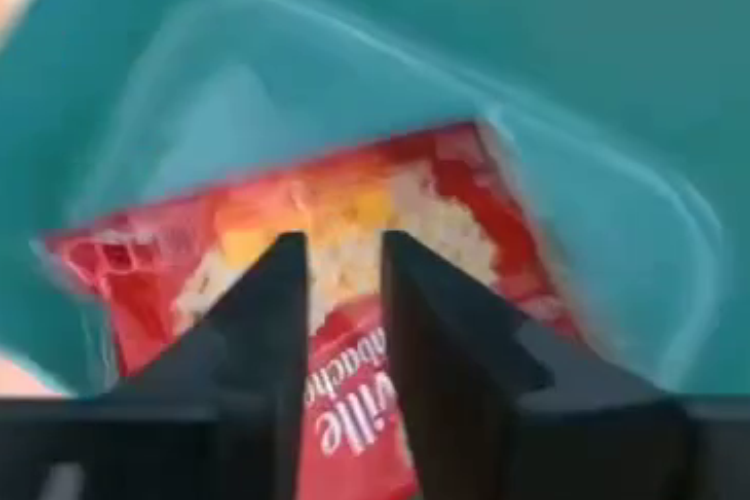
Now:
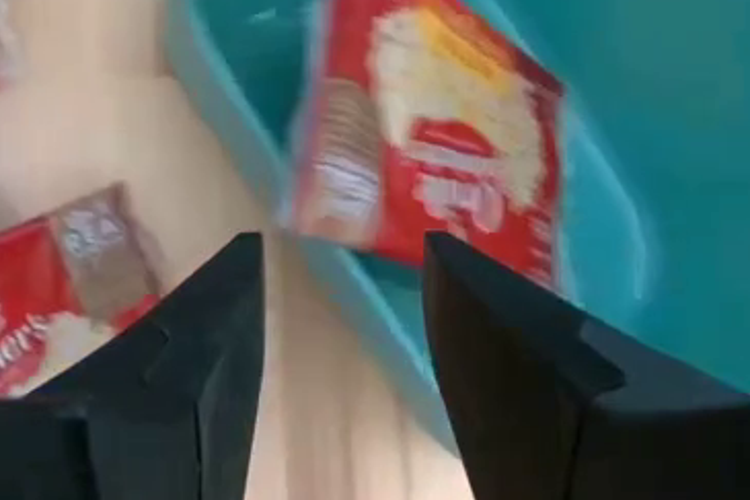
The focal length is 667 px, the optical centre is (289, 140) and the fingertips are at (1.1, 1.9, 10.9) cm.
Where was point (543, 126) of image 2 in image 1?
[468, 197]
